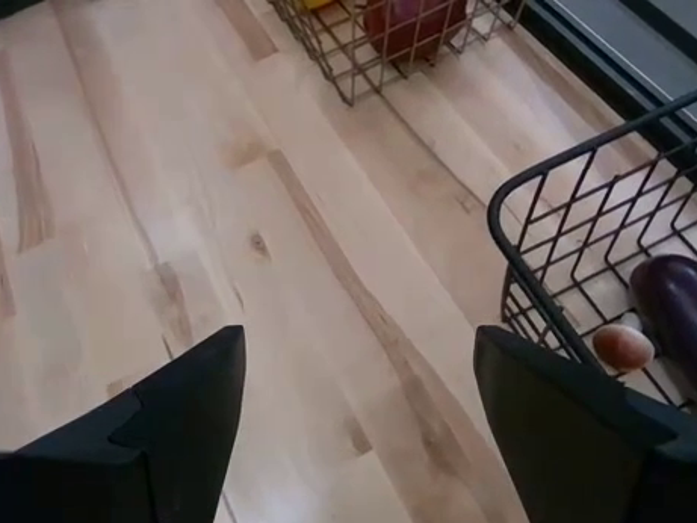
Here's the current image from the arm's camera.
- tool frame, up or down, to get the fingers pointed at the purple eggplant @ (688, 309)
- In the end effector's frame, pointing straight at the purple eggplant @ (688, 309) requires the gripper to move down.
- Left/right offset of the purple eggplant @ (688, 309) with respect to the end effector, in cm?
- The left/right displacement of the purple eggplant relative to the tool tip is 18.0 cm right.
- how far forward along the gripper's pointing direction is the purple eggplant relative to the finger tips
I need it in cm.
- Measured along the approach axis, the fingertips are short of the purple eggplant by 13.8 cm.
